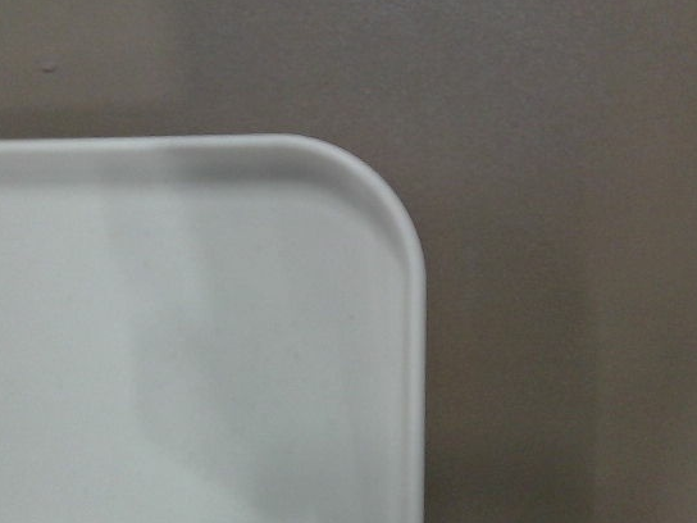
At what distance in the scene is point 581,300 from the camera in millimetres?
161

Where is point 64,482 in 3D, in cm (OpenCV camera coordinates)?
(-8.1, 6.3, 17.2)

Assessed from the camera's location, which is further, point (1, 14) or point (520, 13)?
point (1, 14)

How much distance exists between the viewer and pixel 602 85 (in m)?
0.15

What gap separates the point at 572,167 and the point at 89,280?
0.14 metres

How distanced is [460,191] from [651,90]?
0.181ft

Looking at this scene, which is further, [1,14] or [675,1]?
[1,14]

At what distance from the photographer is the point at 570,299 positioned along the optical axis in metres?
0.16

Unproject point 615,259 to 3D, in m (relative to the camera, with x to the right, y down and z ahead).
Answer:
(0.072, -0.001, 0.158)

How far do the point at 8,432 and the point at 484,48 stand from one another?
0.17m

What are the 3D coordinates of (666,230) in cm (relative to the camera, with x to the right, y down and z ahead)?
(8.4, -0.8, 15.5)

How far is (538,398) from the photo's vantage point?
6.51 inches

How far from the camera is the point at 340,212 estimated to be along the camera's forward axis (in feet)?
0.53

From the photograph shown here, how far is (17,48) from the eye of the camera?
17.6 cm

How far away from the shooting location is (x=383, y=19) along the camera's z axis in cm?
15.9

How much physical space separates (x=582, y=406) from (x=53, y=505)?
15.3 cm

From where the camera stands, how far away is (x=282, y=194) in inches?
6.43

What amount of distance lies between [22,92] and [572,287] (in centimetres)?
16.9

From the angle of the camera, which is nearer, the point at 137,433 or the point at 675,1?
the point at 675,1

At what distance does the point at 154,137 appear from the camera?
0.17 m

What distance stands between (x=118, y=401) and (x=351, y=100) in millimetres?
107
